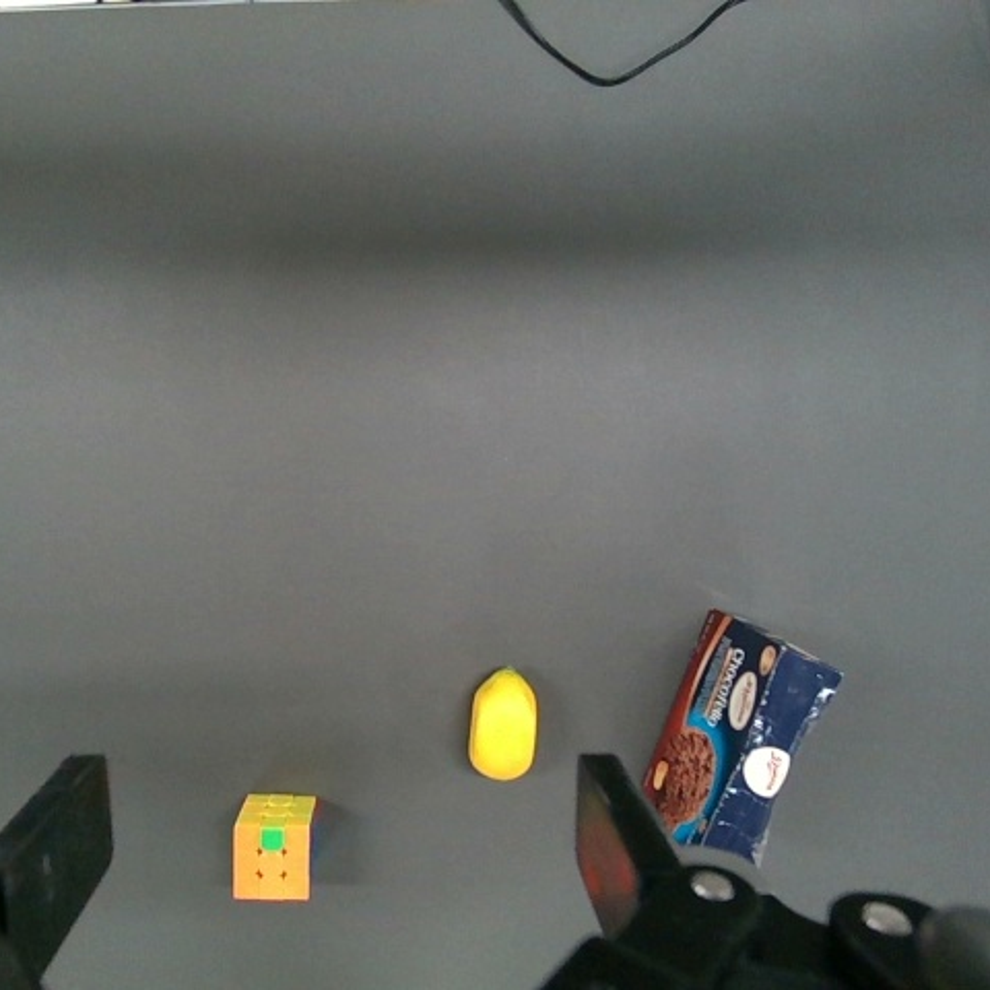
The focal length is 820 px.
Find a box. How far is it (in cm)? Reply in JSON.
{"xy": [753, 691], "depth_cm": 52.9}
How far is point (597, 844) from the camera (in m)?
0.12
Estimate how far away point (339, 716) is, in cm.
61.5
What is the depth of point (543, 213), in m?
0.59
